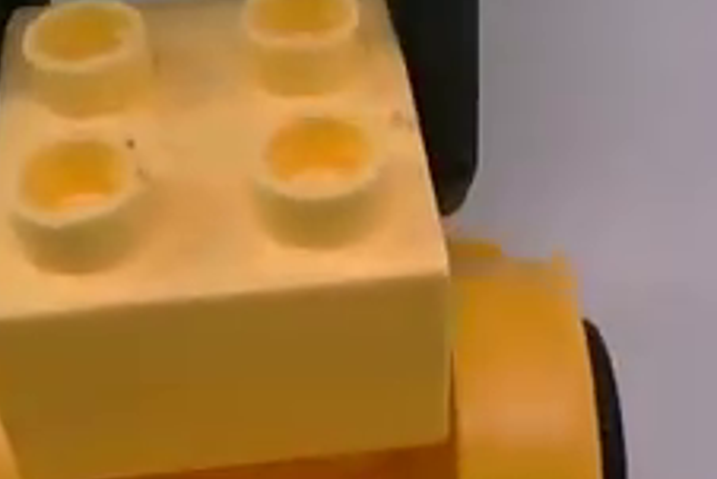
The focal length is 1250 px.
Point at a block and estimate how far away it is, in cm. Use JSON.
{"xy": [210, 255], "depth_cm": 8.6}
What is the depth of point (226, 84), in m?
0.098
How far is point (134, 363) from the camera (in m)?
0.087
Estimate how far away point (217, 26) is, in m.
0.104
